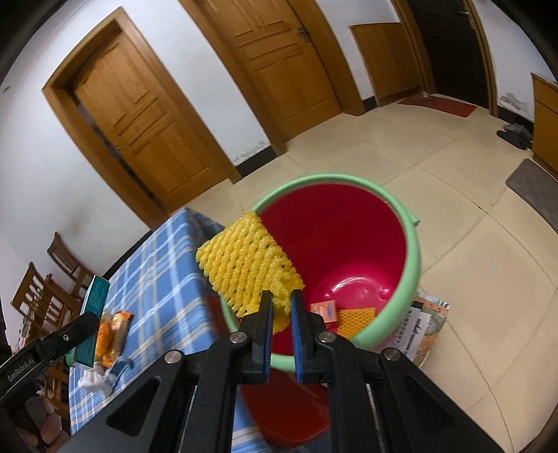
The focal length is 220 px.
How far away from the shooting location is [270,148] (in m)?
1.675

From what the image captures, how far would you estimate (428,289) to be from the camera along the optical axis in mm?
584

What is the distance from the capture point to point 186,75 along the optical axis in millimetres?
1092

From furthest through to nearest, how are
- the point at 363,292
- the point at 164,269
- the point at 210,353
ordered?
the point at 363,292, the point at 164,269, the point at 210,353

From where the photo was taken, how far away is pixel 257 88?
4.850ft

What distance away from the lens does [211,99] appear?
128.3cm

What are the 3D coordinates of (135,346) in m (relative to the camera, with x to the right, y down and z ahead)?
(-0.201, 0.145, 0.222)

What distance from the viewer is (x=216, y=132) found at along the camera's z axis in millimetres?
1456

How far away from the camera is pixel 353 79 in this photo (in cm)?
142.3

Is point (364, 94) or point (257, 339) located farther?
point (364, 94)

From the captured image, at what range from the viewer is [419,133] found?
113.3cm

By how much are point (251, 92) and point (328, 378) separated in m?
1.764

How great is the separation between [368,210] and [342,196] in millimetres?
41

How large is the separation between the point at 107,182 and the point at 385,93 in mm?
2723

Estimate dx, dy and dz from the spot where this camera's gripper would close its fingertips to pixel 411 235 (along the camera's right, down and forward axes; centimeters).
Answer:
(11.9, -4.3, 3.9)

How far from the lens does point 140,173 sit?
1701mm

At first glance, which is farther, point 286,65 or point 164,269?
point 286,65

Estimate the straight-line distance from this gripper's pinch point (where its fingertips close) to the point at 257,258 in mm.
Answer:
31

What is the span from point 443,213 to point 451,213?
4.2 cm

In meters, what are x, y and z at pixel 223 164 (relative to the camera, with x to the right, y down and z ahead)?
(-0.463, -0.642, 1.646)

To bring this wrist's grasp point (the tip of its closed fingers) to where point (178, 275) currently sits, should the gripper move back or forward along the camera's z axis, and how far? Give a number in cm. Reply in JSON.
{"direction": "forward", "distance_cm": 14.4}

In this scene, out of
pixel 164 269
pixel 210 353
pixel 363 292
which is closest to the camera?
pixel 210 353

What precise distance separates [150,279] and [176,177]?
6.044 feet

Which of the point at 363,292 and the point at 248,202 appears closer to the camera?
the point at 363,292

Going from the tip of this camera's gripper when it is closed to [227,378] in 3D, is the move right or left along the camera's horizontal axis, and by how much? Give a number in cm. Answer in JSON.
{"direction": "left", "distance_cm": 1.7}

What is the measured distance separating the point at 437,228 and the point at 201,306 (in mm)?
880

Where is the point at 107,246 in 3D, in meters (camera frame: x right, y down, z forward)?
(-1.773, 0.043, 1.686)
